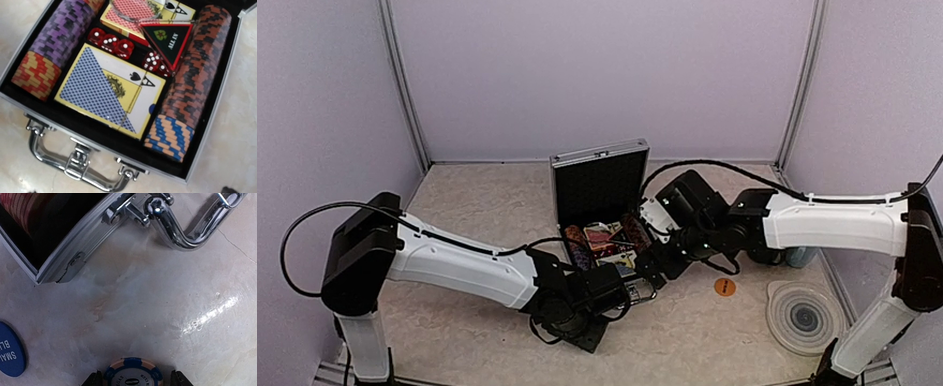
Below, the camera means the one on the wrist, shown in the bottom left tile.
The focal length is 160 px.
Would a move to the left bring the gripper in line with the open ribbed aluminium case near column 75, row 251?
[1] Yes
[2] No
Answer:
1
